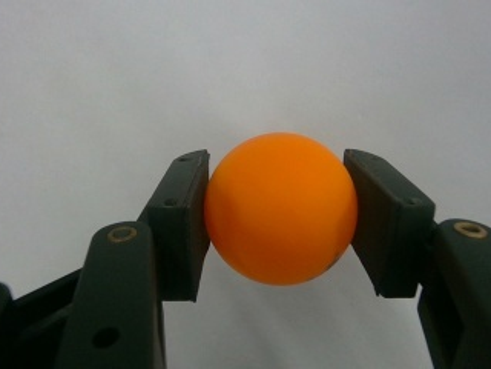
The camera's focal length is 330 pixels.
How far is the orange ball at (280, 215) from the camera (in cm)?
9.4
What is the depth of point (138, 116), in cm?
16.0
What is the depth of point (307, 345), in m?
0.146
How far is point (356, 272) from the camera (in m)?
0.143
